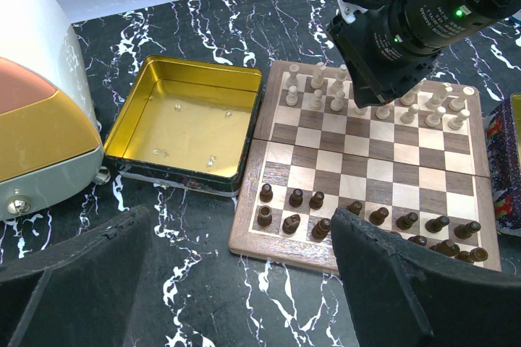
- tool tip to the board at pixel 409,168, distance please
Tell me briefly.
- My estimate: 306 mm.
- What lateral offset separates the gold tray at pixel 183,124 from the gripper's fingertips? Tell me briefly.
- Looks like 85 mm to the left.
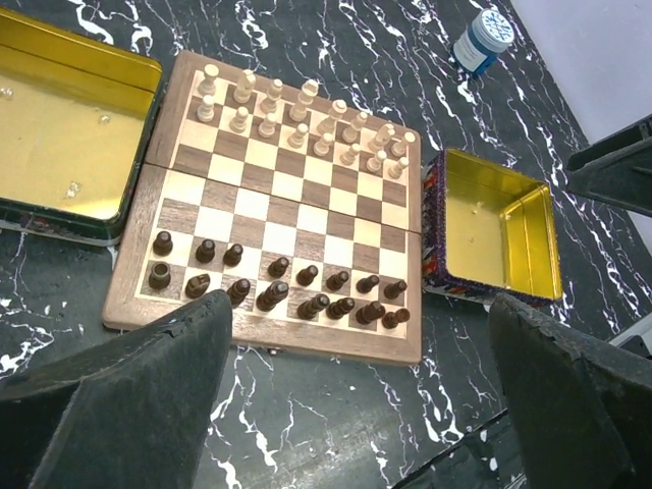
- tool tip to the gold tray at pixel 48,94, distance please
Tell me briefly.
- My estimate: 409 mm.
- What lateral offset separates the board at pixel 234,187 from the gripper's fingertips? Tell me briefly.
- Looks like 123 mm to the left.
